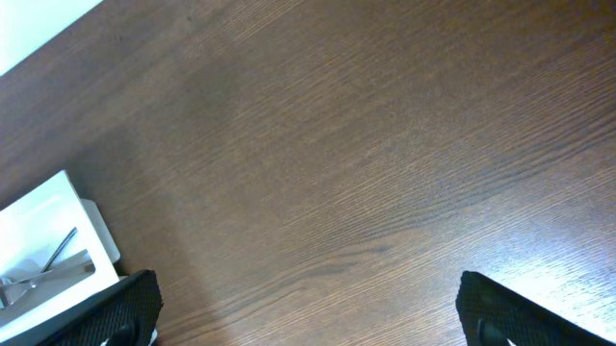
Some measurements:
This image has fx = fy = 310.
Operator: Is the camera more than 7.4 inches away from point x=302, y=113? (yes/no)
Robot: yes
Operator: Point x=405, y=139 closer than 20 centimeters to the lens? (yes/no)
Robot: no
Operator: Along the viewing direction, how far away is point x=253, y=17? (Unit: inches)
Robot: 13.7
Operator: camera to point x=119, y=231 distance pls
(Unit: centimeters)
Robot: 37.4
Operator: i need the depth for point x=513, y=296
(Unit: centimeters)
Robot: 7.4
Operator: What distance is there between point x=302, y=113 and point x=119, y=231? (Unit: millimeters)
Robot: 261
